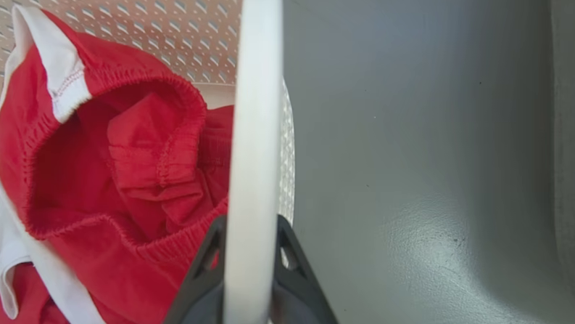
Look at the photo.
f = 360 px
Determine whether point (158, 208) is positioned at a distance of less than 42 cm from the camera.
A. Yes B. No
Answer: A
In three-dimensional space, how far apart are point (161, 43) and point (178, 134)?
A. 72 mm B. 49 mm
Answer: A
